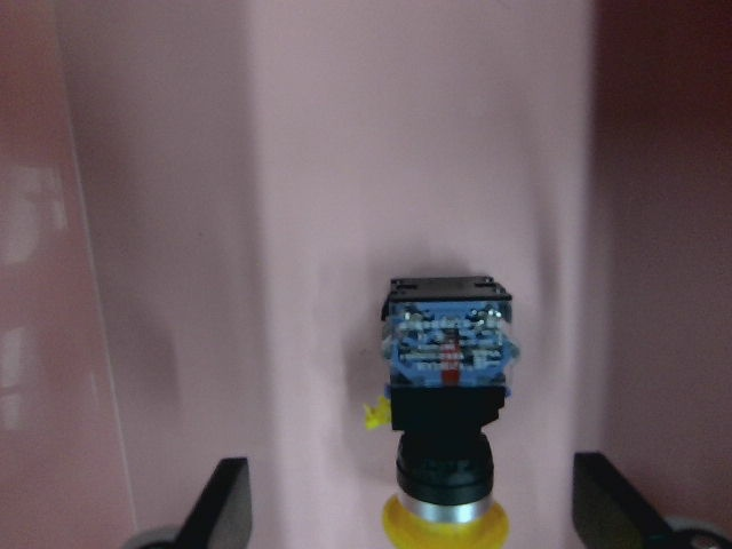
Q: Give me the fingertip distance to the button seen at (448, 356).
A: 1.7 in.
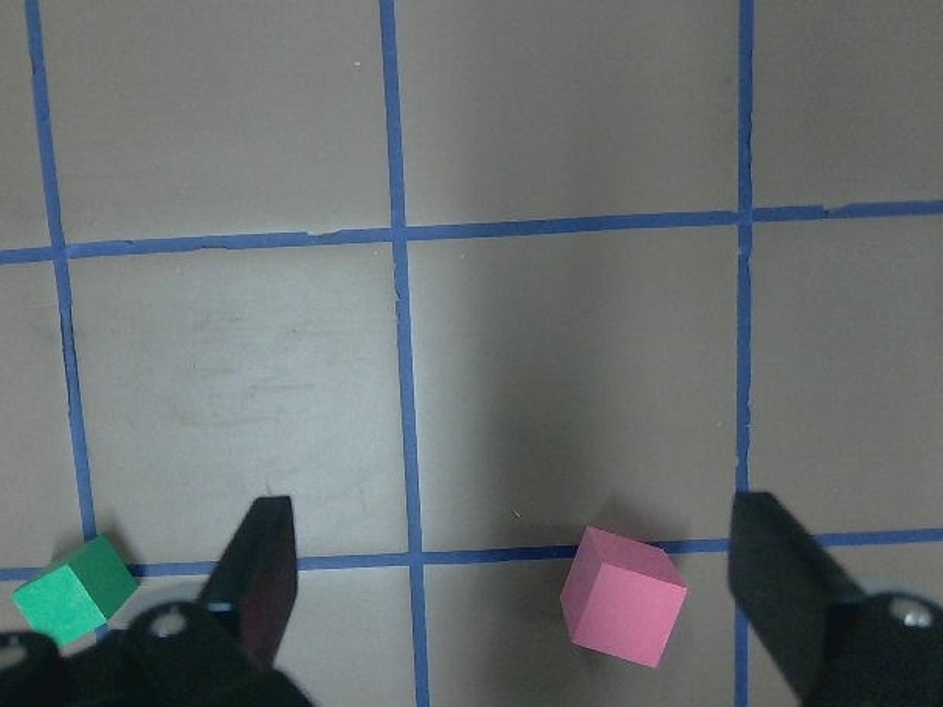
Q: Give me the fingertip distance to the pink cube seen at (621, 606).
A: 13.9 in.
